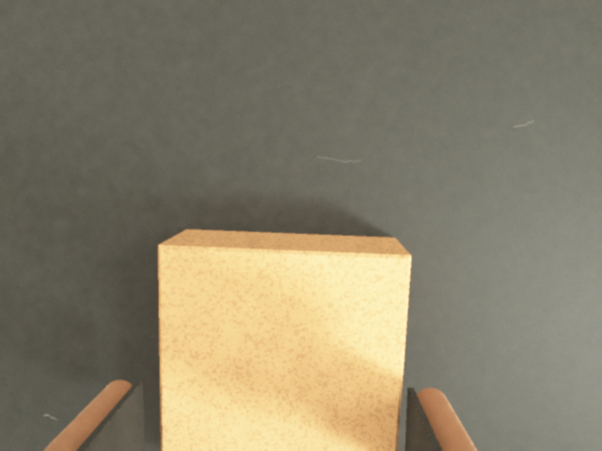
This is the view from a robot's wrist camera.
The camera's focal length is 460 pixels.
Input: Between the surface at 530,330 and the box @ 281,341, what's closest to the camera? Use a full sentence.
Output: For the surface at 530,330 versus the box @ 281,341, closer to the camera is the box @ 281,341.
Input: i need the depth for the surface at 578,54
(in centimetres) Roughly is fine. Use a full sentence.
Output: The surface at 578,54 lies at roughly 13 centimetres from the camera.
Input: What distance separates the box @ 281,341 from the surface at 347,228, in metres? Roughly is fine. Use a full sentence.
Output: The vector from the box @ 281,341 to the surface at 347,228 has a length of 0.04 metres.
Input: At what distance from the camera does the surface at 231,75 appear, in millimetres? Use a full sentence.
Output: The z-distance from the camera to the surface at 231,75 is 133 millimetres.
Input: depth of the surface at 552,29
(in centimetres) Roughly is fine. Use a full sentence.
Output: The surface at 552,29 is at a depth of 13 centimetres.
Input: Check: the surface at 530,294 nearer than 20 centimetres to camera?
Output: yes
